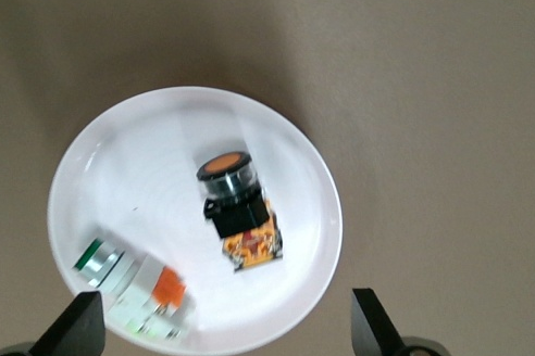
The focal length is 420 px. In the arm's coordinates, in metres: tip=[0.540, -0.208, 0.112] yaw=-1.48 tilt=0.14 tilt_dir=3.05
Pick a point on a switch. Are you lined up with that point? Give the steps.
Switch: at (236, 205)
Going straight down, the gripper lands at: (238, 208)
Error right in the image ≈ -0.002 m
Error up in the image ≈ 0.001 m
Image right, in the arm's axes = (cos(yaw), sin(yaw)) = (cos(-1.48), sin(-1.48)) = (0.091, -0.996)
Image up, in the arm's axes = (-sin(yaw), cos(yaw)) = (0.996, 0.091)
Move = error right × image right + error up × image up = -0.002 × (0.091, -0.996) + 0.001 × (0.996, 0.091) = (0.001, 0.002) m
Target = tip + move = (0.540, -0.208) + (0.001, 0.002) = (0.541, -0.206) m
Length of the move = √(0.001² + 0.002²) = 0.002 m
Lined up (within 0.02 m)? 0.002 < 0.02, so yes
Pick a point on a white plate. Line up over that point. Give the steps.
White plate: at (101, 166)
Going straight down, the gripper lands at: (238, 208)
Error right in the image ≈ -0.088 m
Error up in the image ≈ 0.019 m
Image right, in the arm's axes = (cos(yaw), sin(yaw)) = (cos(-1.48), sin(-1.48)) = (0.091, -0.996)
Image up, in the arm's axes = (-sin(yaw), cos(yaw)) = (0.996, 0.091)
Move = error right × image right + error up × image up = -0.088 × (0.091, -0.996) + 0.019 × (0.996, 0.091) = (0.011, 0.089) m
Target = tip + move = (0.540, -0.208) + (0.011, 0.089) = (0.551, -0.119) m
Length of the move = √(0.011² + 0.089²) = 0.090 m
Lined up to begin with (within 0.02 m)? 0.090 ≥ 0.02, so no
